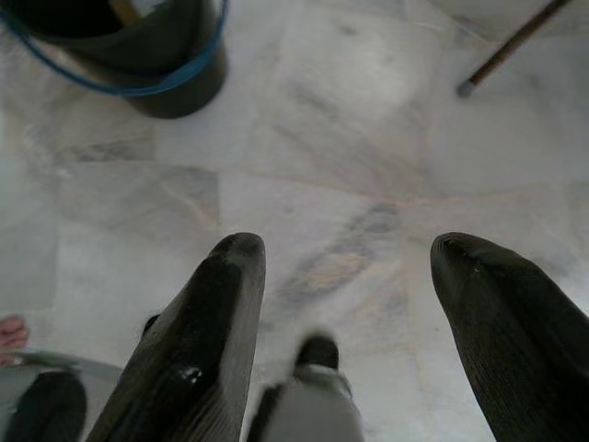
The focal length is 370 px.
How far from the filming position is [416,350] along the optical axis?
0.627 meters

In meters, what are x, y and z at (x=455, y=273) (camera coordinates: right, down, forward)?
(0.037, 0.013, 0.084)

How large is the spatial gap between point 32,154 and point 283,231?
0.537 meters

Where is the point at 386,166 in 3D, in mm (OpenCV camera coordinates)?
(174, -88, 676)

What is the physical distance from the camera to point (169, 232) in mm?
696

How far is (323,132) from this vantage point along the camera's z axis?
27.66 inches

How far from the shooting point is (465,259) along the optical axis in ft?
0.259

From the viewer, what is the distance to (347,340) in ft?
2.101

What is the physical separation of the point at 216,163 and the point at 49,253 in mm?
360

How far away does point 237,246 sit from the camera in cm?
8.2

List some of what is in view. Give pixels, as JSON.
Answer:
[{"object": "bucket", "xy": [138, 52]}]

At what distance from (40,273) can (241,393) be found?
2.581 ft

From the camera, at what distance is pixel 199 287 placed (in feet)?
0.217

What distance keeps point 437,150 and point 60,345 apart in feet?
2.514

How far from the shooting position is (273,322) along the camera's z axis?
65.6 cm
